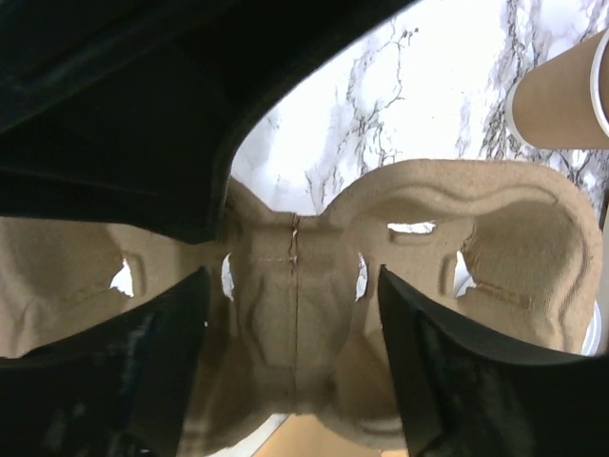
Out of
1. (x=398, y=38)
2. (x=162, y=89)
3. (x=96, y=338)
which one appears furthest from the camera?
(x=398, y=38)

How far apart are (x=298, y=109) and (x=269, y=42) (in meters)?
0.239

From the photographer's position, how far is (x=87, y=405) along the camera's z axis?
0.221 feet

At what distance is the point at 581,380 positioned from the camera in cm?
4.3

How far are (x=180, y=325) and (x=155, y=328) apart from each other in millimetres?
19

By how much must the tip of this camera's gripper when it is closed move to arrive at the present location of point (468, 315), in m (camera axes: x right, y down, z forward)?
(0.076, 0.017, 0.012)

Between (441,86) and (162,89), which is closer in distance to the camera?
(162,89)

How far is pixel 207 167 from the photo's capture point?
83mm

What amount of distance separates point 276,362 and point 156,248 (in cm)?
7.2

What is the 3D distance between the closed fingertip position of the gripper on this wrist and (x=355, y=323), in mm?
36

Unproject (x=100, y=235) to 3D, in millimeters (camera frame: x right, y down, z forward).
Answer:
(-81, 2, 146)

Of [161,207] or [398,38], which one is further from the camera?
[398,38]

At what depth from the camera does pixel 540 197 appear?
121mm

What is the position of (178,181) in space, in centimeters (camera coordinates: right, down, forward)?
(-3.1, -1.2, 9.0)

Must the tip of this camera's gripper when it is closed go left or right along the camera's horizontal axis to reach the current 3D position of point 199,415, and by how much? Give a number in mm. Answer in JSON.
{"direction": "left", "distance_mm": 32}

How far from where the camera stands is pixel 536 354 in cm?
6.6

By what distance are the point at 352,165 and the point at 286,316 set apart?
19.1 cm

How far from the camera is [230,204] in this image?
0.375 feet

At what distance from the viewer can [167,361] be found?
0.344ft

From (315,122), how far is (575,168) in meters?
0.237

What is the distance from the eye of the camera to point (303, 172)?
0.282m

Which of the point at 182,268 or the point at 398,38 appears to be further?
the point at 398,38

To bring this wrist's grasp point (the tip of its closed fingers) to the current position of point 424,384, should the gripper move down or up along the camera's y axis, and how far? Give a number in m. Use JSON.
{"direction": "down", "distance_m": 0.018}

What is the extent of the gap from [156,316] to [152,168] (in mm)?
40

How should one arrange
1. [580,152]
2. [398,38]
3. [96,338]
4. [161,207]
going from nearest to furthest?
[96,338] → [161,207] → [398,38] → [580,152]

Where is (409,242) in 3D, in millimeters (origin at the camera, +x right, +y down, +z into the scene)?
(43, 5, 157)

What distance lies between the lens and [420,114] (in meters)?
0.294
